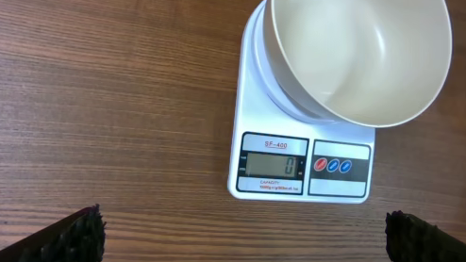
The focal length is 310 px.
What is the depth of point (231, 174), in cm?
27.8
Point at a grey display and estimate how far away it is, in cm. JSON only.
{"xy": [269, 165], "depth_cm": 28.7}
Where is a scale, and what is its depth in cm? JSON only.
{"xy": [301, 154], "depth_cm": 29.6}
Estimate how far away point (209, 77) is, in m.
0.298
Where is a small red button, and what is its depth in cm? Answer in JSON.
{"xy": [322, 161], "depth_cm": 30.3}
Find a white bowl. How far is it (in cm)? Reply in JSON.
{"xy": [357, 26], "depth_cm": 30.2}
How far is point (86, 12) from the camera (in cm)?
27.1
